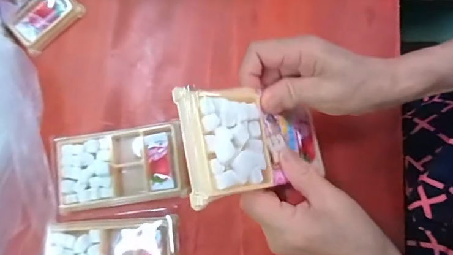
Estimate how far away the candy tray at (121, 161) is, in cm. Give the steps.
Edges: (56, 175), (185, 158)
Real size ≈ 13.3 cm
Size in pixels = √((185 - 56)² + (175 - 158)²) = 130 px
Focal length ≈ 360 px
Depth = focal length × real size / size in pixels = 360 × 13.3 / 130 = 36.8 cm
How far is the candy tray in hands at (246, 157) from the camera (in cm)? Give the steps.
Edges: (184, 149), (319, 149)
Real size ≈ 10.1 cm
Size in pixels = 319 - 184 = 135 px
Depth = focal length × real size / size in pixels = 360 × 10.1 / 135 = 26.9 cm
